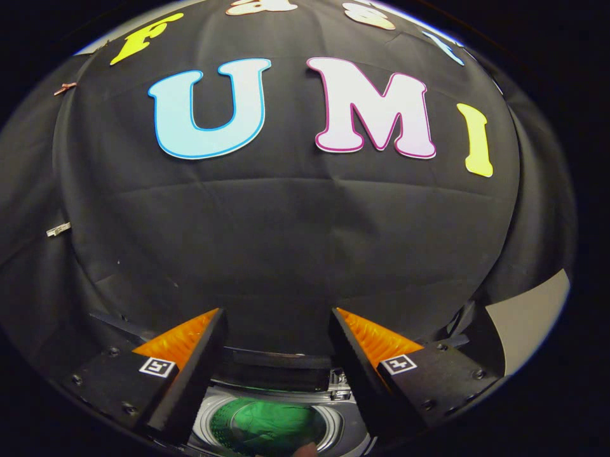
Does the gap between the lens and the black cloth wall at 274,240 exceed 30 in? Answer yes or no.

No

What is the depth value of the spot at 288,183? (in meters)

I'd say 0.472 m.

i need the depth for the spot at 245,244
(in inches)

Close to 20.3 in.

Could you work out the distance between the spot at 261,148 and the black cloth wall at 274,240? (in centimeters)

My estimate is 26.2 cm.

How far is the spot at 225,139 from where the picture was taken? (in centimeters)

Somewhere near 41.4 cm.

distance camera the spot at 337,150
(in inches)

Roughly 17.9 in from the viewpoint.

